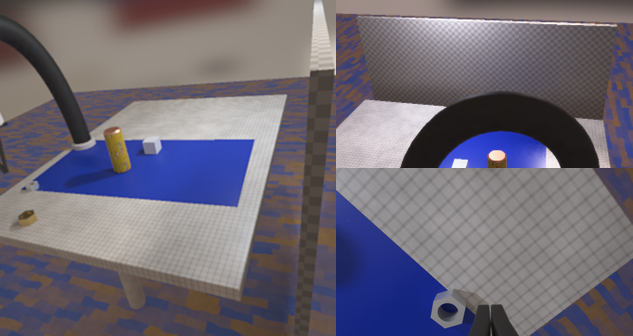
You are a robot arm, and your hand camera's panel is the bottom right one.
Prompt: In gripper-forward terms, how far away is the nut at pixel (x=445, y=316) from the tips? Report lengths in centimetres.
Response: 8.6 cm

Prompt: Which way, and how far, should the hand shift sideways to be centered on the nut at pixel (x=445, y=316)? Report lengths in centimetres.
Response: left by 4.2 cm

